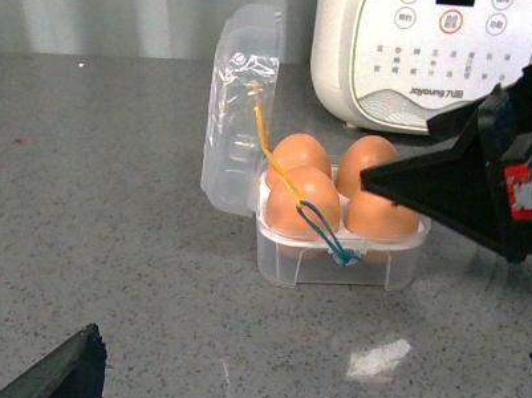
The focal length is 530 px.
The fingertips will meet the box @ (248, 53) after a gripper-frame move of 2.0 centimeters to the left, 1.9 centimeters up and 17.5 centimeters forward.
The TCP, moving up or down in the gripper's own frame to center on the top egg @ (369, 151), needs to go 5.1 centimeters down.
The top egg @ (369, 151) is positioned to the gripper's right.
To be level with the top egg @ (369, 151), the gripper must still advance 23.2 centimeters.
